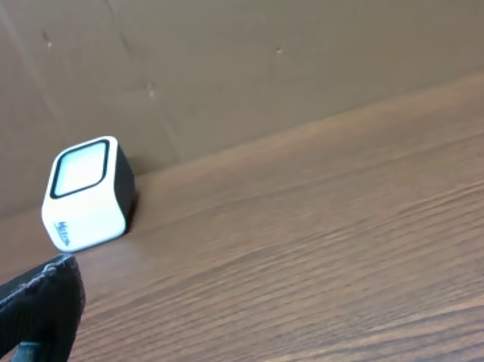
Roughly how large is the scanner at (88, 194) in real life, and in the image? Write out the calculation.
Physical size ≈ 11.4 cm
Edge pixels: (42, 210), (134, 179)
Size in the image = √((134 - 42)² + (210 - 179)²) = 97 px
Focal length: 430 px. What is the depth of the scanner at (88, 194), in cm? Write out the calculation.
Depth = focal length × physical size / size in the image = 430 × 11.4 / 97 = 50.5 cm
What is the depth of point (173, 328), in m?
0.353
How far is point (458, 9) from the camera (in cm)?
58.8
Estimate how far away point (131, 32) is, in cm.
58.0
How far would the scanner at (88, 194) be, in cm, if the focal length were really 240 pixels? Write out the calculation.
Depth = focal length × physical size / size in the image = 240 × 11.4 / 97 = 28.2 cm
